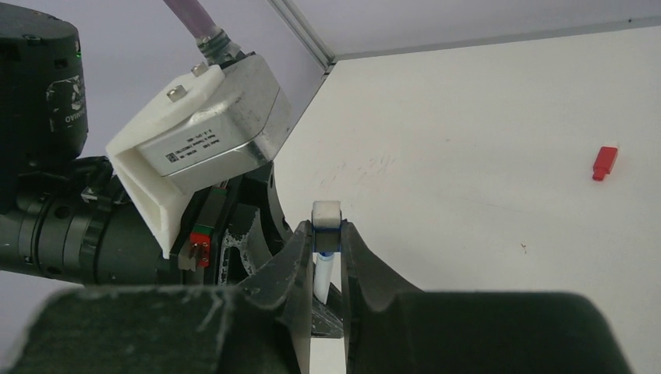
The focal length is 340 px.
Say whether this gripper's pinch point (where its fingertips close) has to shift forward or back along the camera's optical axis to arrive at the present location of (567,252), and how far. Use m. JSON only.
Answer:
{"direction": "forward", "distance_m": 0.157}

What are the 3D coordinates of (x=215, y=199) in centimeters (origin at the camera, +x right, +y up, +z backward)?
(-5.0, -0.4, -14.5)

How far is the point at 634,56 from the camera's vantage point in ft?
1.191

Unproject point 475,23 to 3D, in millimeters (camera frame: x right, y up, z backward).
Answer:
(222, 256, -514)

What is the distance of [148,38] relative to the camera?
1.862 ft

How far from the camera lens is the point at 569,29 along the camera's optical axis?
44.0 cm

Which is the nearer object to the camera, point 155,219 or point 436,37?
point 155,219

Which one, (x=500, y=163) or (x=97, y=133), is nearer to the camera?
(x=500, y=163)

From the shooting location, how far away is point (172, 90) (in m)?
0.102

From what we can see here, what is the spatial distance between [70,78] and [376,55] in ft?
2.057

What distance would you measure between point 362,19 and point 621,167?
19.11 inches

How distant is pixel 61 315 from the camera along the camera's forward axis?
0.033 meters

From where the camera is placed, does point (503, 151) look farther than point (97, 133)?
No

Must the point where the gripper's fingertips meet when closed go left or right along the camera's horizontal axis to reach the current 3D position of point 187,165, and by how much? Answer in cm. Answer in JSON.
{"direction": "left", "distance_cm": 4.4}

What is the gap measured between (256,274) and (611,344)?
7.4 centimetres

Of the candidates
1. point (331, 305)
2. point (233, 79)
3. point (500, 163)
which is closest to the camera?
point (233, 79)

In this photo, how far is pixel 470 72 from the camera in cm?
49.2

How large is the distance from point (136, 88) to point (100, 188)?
1.670 feet

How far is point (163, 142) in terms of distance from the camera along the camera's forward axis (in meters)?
0.101

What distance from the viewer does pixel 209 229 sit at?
132 millimetres

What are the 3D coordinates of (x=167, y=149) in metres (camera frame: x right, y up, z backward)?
(-0.050, 0.012, -0.103)

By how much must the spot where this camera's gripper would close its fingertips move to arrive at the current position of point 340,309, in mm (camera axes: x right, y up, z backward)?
(7, -57, -61)

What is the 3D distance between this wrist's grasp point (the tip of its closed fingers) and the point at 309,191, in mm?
415

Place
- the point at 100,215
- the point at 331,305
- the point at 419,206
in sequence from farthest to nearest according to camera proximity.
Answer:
1. the point at 419,206
2. the point at 331,305
3. the point at 100,215

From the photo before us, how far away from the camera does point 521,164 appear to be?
0.374 meters

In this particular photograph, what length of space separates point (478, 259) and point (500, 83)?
0.248 m

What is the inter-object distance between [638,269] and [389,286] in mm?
308
